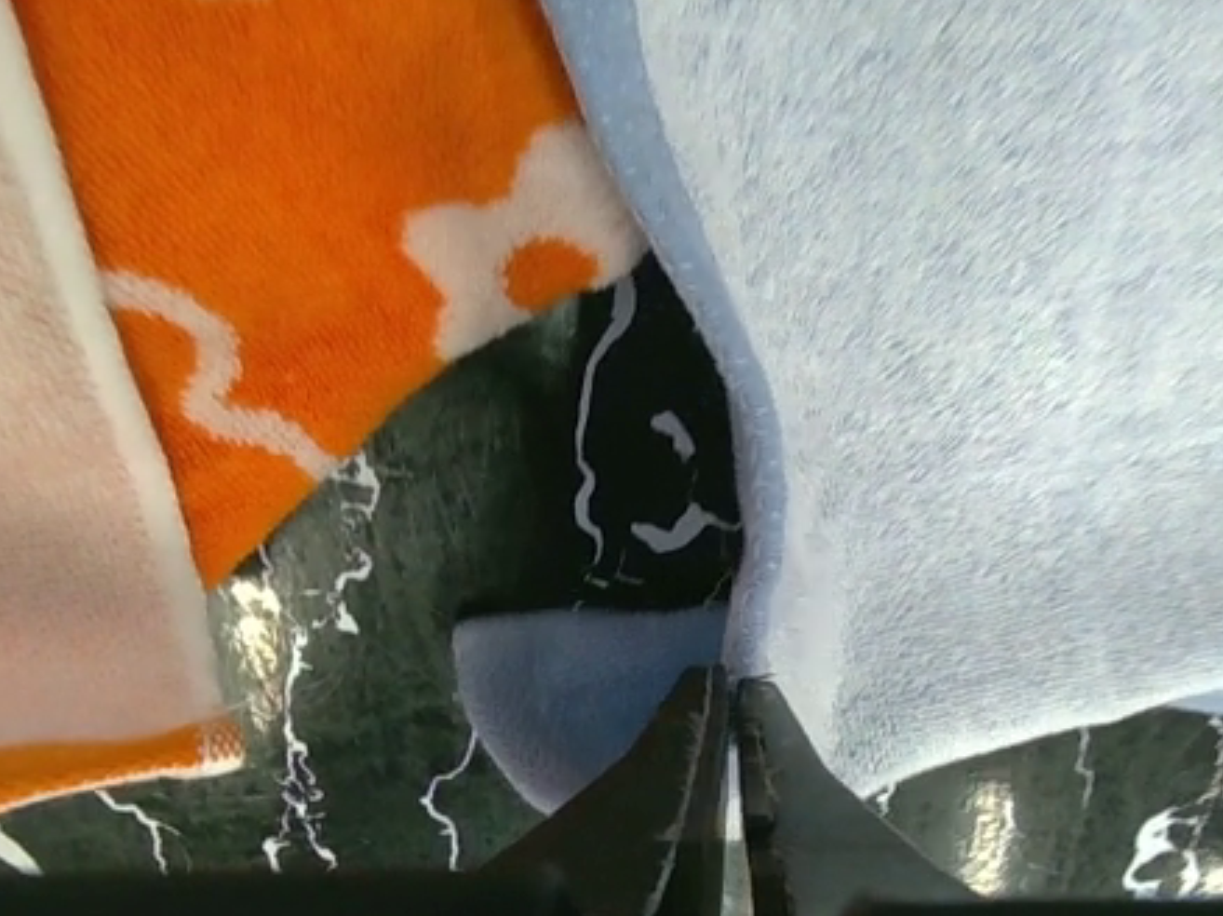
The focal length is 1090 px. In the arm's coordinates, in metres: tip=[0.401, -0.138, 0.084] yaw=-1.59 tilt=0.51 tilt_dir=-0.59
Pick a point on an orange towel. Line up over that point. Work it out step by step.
Orange towel: at (336, 174)
Where the gripper would land: (626, 496)
Offset right in the image: about -0.045 m
Offset up in the image: about 0.064 m
Image right, in the arm's axes = (cos(yaw), sin(yaw)) = (cos(-1.59), sin(-1.59)) = (-0.019, -1.000)
Image up, in the arm's axes = (-sin(yaw), cos(yaw)) = (1.000, -0.019)
Move = offset right * image right + offset up * image up = -0.045 * (-0.019, -1.000) + 0.064 * (1.000, -0.019) = (0.065, 0.044) m
Goal = tip + move = (0.401, -0.138) + (0.065, 0.044) = (0.466, -0.094) m
Distance to move = sqrt(0.065^2 + 0.044^2) = 0.078 m
Lined up already (within 0.02 m)? 0.078 >= 0.02, so no
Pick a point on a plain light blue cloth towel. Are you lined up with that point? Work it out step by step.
Plain light blue cloth towel: at (1143, 238)
Where the gripper would land: (626, 496)
Offset right in the image: about 0.105 m
Offset up in the image: about 0.047 m
Image right, in the arm's axes = (cos(yaw), sin(yaw)) = (cos(-1.59), sin(-1.59)) = (-0.019, -1.000)
Image up, in the arm's axes = (-sin(yaw), cos(yaw)) = (1.000, -0.019)
Move = offset right * image right + offset up * image up = 0.105 * (-0.019, -1.000) + 0.047 * (1.000, -0.019) = (0.045, -0.106) m
Goal = tip + move = (0.401, -0.138) + (0.045, -0.106) = (0.446, -0.244) m
Distance to move = sqrt(0.045^2 + (-0.106)^2) = 0.115 m
Lined up (within 0.02 m)? 0.115 >= 0.02, so no
